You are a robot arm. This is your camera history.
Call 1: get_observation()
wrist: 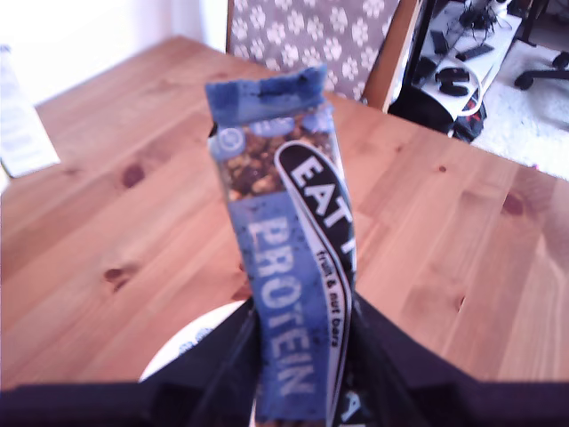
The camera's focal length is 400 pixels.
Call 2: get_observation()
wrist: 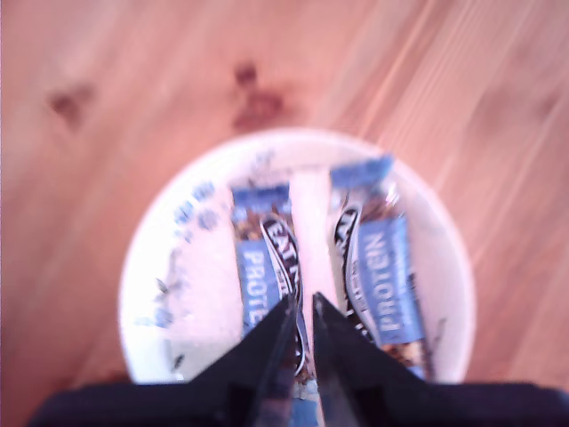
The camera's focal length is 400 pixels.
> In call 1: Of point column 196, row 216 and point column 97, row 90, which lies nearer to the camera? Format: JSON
{"result": "point column 196, row 216"}
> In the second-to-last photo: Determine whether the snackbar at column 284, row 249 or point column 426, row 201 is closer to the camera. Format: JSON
{"result": "snackbar at column 284, row 249"}
